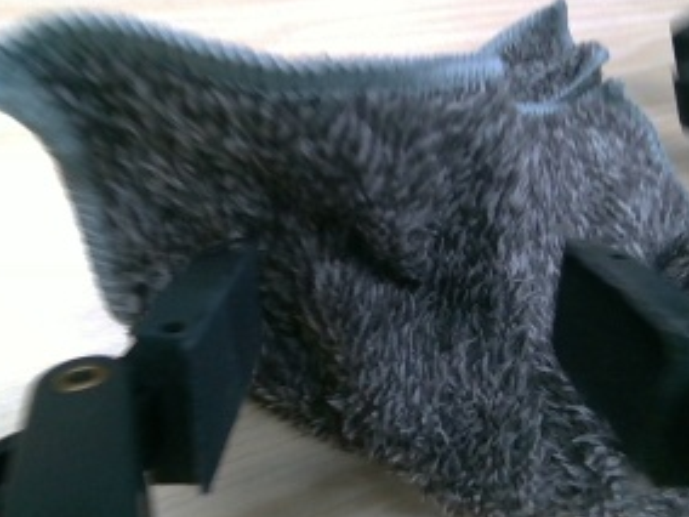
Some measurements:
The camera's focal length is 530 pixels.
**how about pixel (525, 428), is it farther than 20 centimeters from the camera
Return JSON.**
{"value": false}

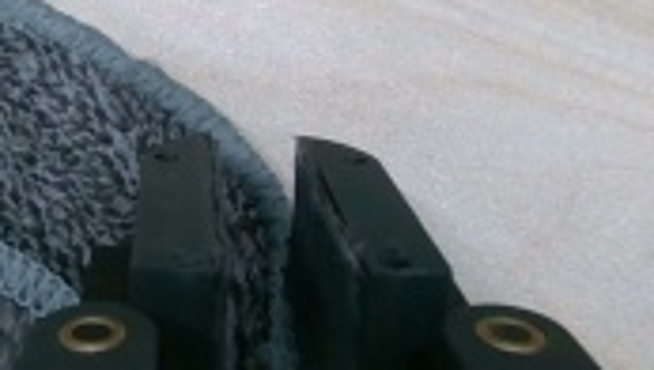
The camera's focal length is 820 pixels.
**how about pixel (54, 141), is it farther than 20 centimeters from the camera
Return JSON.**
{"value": false}

